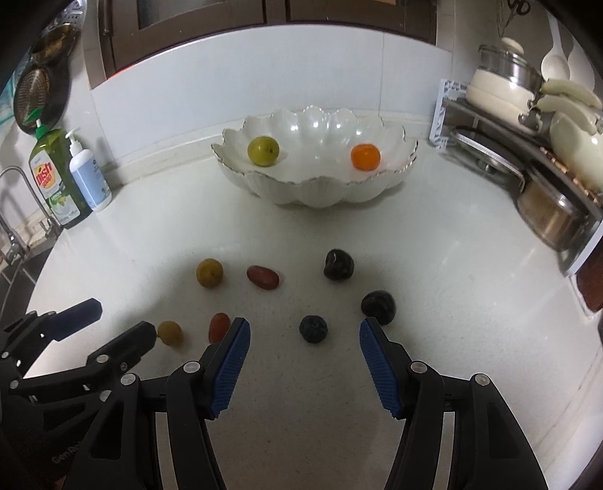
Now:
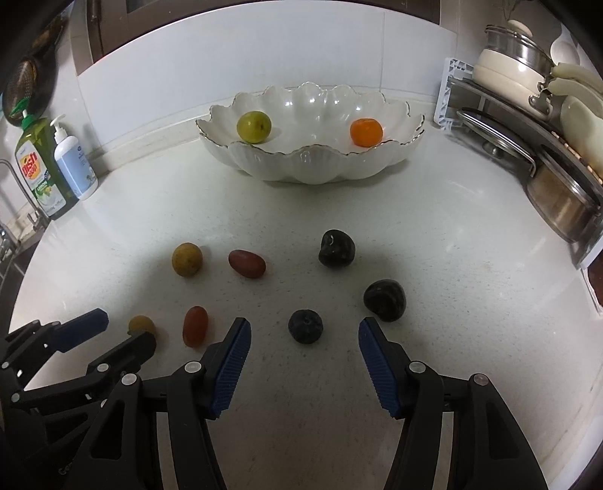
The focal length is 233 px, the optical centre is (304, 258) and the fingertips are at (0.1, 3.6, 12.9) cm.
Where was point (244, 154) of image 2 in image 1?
[259, 182]
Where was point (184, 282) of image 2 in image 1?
[206, 292]
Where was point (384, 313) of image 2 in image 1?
[379, 318]
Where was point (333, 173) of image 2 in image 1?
[336, 198]
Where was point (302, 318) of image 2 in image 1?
[310, 322]
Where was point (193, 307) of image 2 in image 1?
[217, 314]
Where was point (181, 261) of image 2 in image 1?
[205, 274]
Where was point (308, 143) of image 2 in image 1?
[313, 170]
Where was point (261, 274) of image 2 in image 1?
[275, 286]
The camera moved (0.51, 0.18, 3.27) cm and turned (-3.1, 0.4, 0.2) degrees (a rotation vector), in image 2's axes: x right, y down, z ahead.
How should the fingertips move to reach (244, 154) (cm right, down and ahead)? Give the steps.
Match in image 1: (259, 182)
Lens distortion: too large to triangulate
Depth by eye ≈ 17.8 cm
Right of the camera ≈ -5.1 cm
Down from the camera ≈ -8.8 cm
From the fingertips = (right, down, depth) - fingertips = (-5.1, -8.8, 17.8) - (0.1, 3.6, 12.9) = (-5.2, -12.4, 4.9) cm
Between the fingers? no
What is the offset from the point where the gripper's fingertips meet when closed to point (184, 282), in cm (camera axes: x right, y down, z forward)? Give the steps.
Match in image 1: (206, 292)
Lens distortion: too large to triangulate
Depth by eye ≈ 17.5 cm
Right of the camera ≈ -10.1 cm
Down from the camera ≈ 2.0 cm
From the fingertips = (right, down, depth) - fingertips = (-10.1, 2.0, 17.5) - (0.1, 3.6, 12.9) = (-10.2, -1.6, 4.6) cm
Between the fingers? no
